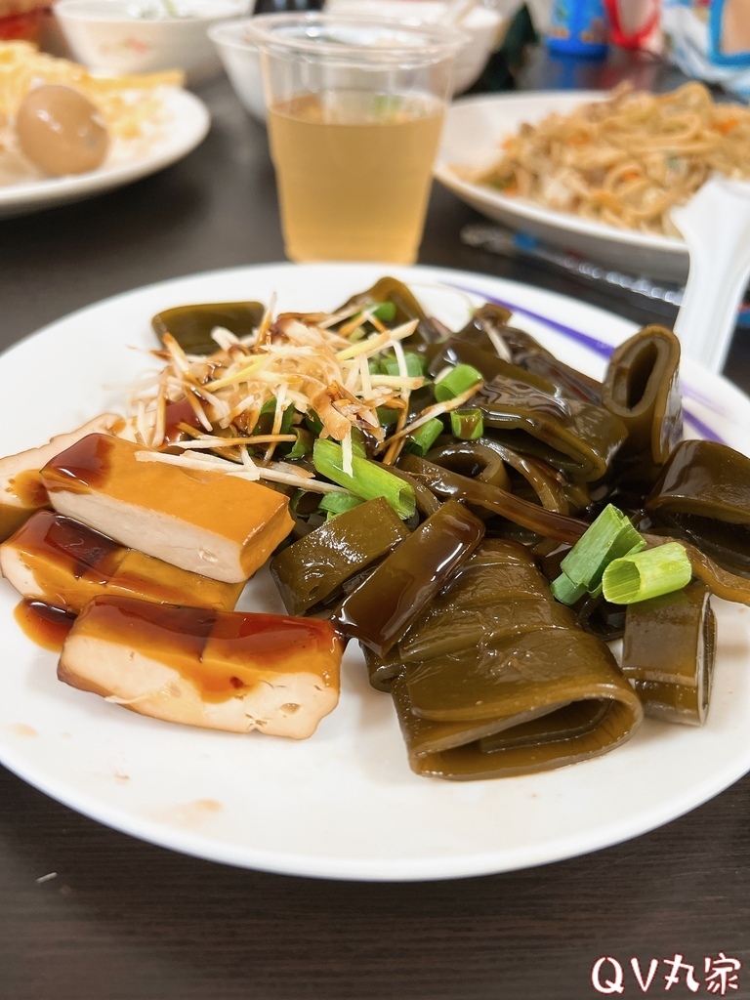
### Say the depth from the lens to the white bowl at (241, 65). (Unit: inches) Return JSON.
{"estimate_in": 21.6}

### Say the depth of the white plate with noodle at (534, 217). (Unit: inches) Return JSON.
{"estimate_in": 17.0}

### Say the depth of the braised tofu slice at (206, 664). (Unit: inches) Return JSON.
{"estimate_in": 9.6}

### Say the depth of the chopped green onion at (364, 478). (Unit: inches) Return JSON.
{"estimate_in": 11.2}

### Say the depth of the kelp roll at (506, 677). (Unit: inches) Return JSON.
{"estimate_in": 9.7}

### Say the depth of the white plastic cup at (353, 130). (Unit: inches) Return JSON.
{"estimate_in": 16.0}

